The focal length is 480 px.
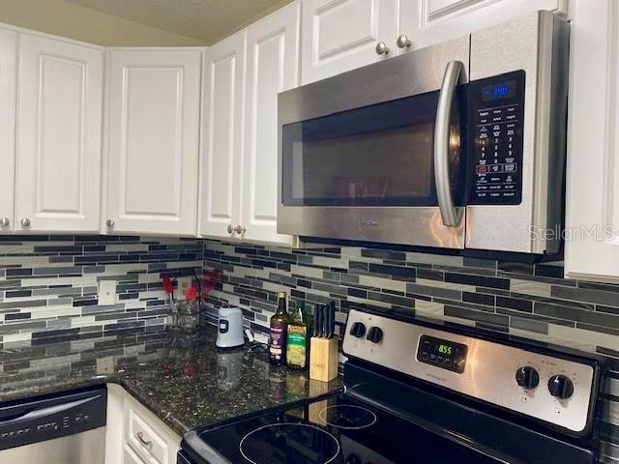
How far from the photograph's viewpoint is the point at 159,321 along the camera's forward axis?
7.93 feet

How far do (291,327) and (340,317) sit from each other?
180 millimetres

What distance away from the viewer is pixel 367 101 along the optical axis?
3.74 ft

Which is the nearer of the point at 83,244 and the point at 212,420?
the point at 212,420

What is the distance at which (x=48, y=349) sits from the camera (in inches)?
77.7

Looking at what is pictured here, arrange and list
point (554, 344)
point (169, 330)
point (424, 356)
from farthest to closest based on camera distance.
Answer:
point (169, 330), point (424, 356), point (554, 344)

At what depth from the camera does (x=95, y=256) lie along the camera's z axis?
2.21 metres

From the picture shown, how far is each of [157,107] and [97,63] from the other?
0.95 ft

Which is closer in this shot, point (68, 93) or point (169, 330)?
point (68, 93)

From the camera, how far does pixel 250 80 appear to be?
166 cm

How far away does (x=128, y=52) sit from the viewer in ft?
6.42

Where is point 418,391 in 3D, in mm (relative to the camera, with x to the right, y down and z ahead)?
(306, 448, 1357)

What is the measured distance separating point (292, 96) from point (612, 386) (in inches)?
41.9

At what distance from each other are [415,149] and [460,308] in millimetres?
540

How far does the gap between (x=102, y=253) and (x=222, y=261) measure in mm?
556

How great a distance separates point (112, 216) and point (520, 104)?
1635 mm

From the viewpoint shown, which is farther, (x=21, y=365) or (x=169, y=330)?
(x=169, y=330)

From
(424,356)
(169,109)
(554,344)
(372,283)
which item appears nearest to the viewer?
(554,344)

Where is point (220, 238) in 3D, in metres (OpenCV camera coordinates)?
(-0.34, 0.02, 1.84)

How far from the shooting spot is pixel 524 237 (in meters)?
0.85

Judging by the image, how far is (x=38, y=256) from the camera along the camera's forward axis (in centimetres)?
207

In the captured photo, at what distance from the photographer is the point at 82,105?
1.91m

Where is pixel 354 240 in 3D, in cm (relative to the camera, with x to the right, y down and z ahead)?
(11, 2, 117)
